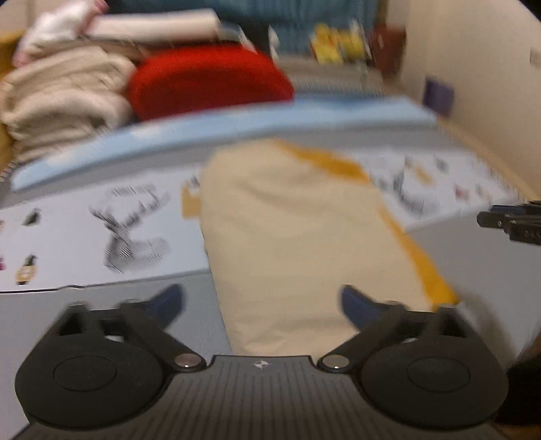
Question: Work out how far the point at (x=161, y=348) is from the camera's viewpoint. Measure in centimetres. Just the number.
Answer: 6.5

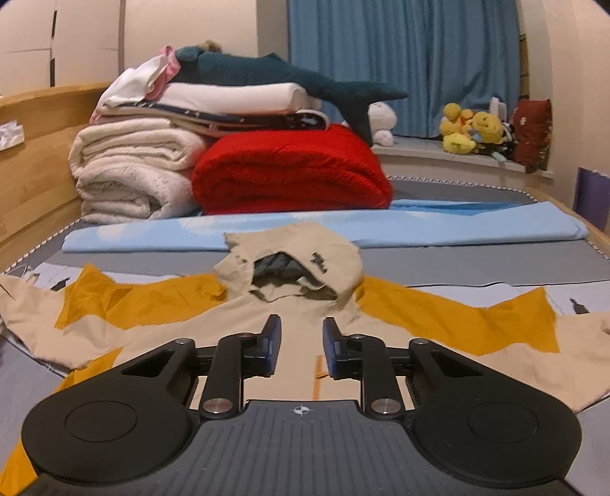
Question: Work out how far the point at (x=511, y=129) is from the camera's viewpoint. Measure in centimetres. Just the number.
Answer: 109.6

